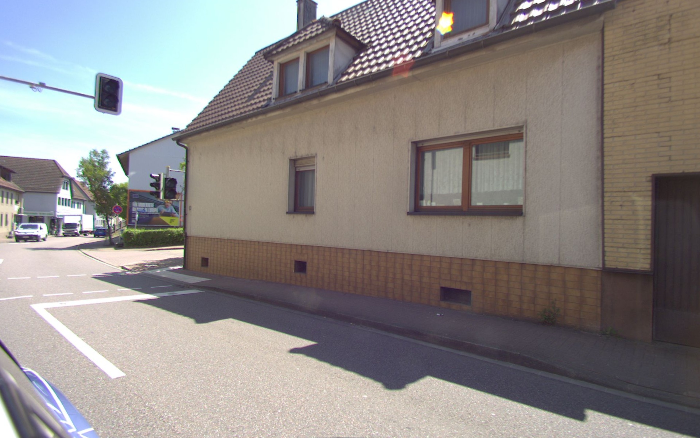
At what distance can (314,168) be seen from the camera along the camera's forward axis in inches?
366

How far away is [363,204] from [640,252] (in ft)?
15.4

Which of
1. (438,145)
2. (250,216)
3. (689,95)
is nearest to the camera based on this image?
(689,95)

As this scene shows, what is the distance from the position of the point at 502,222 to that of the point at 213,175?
30.2ft

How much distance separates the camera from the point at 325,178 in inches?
339

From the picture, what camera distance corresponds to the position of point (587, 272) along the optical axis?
5.16 meters

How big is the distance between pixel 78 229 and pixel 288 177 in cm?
6173

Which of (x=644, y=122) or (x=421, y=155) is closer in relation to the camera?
(x=644, y=122)

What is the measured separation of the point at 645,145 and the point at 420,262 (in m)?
3.72

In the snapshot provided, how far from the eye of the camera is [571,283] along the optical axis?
5297mm

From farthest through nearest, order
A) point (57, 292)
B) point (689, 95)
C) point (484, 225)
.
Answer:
point (57, 292) > point (484, 225) > point (689, 95)

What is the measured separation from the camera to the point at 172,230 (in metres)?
25.2

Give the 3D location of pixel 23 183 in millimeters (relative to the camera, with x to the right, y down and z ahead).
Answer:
(-50831, -5315, 57642)

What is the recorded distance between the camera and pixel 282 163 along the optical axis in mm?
9627

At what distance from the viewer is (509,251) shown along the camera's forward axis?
583cm

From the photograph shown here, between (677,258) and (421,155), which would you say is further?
(421,155)

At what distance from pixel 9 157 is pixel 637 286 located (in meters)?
80.7

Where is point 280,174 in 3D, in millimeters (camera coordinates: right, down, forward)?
(-1692, -1113, 9664)

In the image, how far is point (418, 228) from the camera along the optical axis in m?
6.97

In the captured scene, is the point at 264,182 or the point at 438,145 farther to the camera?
the point at 264,182

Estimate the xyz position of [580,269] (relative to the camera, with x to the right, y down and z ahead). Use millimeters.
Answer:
(3407, 723, 5251)

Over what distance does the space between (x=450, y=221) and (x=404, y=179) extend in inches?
49.7

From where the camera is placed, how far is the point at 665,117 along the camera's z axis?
181 inches
